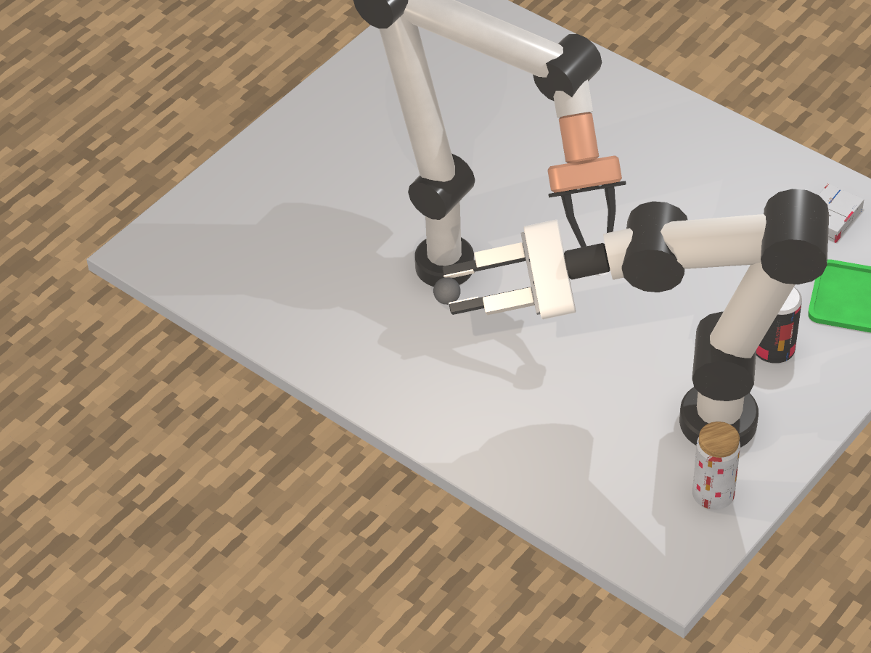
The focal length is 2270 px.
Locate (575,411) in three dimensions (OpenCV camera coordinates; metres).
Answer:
(0.213, 0.130, 3.460)

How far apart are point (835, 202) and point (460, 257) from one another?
2.048ft

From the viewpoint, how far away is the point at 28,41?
5.206 m

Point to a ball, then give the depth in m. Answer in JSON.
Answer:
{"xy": [446, 290], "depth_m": 3.281}

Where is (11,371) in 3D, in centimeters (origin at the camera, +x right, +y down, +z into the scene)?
(-85.0, 8.9, 454.2)

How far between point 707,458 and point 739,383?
0.416ft

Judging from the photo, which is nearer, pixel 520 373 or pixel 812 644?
pixel 520 373

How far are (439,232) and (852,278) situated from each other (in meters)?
0.666

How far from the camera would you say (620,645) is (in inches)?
160.10

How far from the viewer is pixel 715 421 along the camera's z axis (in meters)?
3.381

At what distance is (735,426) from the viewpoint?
11.110 ft

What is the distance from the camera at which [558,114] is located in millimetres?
3394

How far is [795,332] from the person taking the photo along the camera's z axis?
136.79 inches

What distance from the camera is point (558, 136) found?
3865 millimetres

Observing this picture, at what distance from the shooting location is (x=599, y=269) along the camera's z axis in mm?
3263

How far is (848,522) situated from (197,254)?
136.5 centimetres

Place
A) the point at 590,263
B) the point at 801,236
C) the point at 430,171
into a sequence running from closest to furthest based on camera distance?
the point at 801,236 < the point at 590,263 < the point at 430,171

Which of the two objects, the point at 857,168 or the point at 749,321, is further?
the point at 857,168
